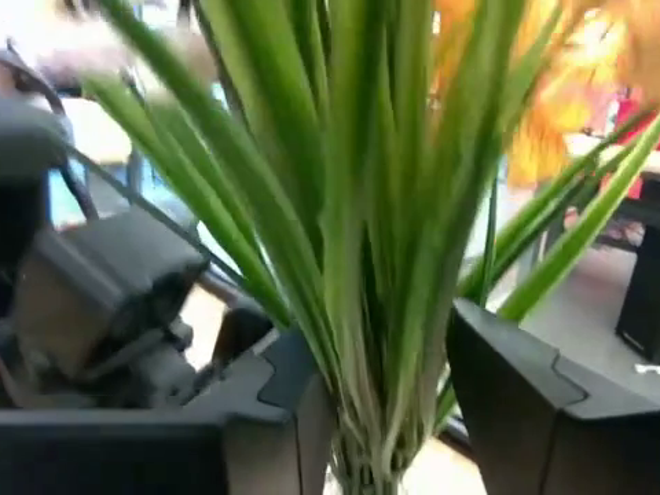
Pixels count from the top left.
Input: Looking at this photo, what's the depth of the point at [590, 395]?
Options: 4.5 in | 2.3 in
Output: 2.3 in
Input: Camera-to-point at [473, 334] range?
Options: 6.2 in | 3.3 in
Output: 3.3 in
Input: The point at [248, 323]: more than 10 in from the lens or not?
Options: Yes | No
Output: No
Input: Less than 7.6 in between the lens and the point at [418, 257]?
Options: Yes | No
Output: Yes
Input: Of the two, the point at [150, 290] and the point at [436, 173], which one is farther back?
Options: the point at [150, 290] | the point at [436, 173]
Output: the point at [150, 290]
